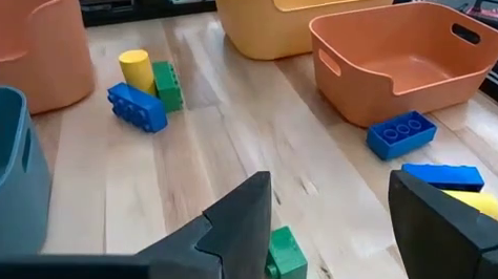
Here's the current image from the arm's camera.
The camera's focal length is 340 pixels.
Is a leftward sweep from the image centre the one that risks meeting the orange bin near (407, 59)?
[A] yes
[B] no
Answer:
[B]
If the blue block near (401, 134) were moved to exactly where the green block near (286, 257) is, would it look bigger in the photo?
[A] yes
[B] no
Answer:
[A]
To increase the gap between the green block near (286, 257) and the blue block near (401, 134) by moving only the green block near (286, 257), do I sweep it right or left in the image?
[A] left
[B] right
Answer:
[A]
With the camera looking straight north, which compass direction, west or east, leads from the blue block near (401, 134) toward the green block near (286, 257)?
[A] east
[B] west
Answer:
[B]
Of the statements the blue block near (401, 134) is nearer or the green block near (286, 257) is nearer, regarding closeness to the lens, which one holds?
[A] the blue block is nearer
[B] the green block is nearer
Answer:
[B]
